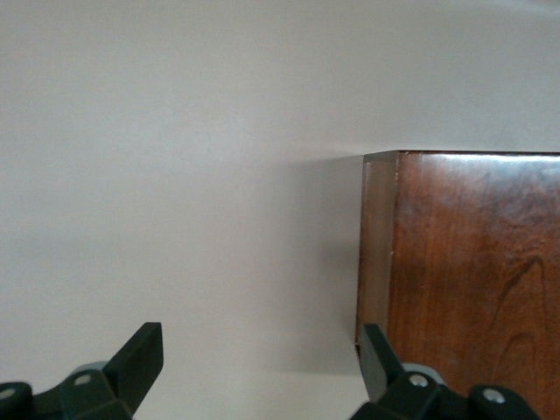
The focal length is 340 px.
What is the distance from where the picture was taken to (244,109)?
0.573 metres

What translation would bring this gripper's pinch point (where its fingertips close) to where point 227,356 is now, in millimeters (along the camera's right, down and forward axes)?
(-95, 207, 473)

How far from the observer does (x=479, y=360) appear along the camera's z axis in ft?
1.278

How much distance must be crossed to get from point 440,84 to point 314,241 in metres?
0.331

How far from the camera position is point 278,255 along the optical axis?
0.604m

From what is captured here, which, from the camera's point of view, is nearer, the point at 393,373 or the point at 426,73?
the point at 393,373

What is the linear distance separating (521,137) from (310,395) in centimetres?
58.4

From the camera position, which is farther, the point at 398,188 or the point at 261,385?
the point at 261,385

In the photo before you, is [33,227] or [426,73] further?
[33,227]

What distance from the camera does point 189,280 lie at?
2.038 feet

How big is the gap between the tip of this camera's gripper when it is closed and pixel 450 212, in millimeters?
288

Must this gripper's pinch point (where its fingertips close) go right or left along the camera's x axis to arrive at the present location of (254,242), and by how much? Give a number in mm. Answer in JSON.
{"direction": "left", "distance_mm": 40}

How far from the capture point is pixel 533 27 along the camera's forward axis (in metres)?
0.528

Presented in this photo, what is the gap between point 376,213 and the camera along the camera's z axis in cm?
46.0

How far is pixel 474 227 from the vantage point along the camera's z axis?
36.9 cm

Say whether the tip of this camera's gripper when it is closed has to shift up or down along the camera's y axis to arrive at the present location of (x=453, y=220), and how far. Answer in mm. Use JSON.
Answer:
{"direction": "up", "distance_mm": 55}

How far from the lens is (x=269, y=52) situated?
0.558 meters

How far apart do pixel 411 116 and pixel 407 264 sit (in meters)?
0.290

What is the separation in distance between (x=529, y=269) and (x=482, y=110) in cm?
29.6

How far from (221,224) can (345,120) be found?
0.278 metres

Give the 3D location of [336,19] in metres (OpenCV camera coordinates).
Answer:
(0.087, -0.314, 0.544)

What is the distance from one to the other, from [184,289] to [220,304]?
0.072 m

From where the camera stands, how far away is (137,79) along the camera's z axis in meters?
0.576

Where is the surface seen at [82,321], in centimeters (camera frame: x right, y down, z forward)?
(-38.4, 20.7, 64.5)

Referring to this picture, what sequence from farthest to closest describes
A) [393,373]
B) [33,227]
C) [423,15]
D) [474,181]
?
1. [33,227]
2. [423,15]
3. [474,181]
4. [393,373]

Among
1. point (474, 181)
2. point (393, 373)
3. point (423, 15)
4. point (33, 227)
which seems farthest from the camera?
point (33, 227)

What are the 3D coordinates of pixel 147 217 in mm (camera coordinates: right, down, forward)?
(-244, 6, 610)
